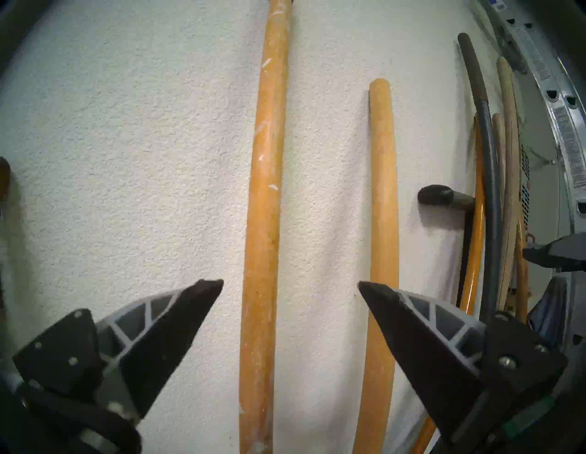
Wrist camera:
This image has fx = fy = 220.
Please report the distance between the lens and the spot at column 410, row 151. Give it in mm.
367

what is distance of the spot at column 218, row 155 to the camera
Give it in mm.
216

Say how much deeper the spot at column 388, row 76 sits than the spot at column 188, row 114. Give it in mm.
130

Tell me the distance from the viewpoint to the spot at column 403, row 155. Give it in mm.
357

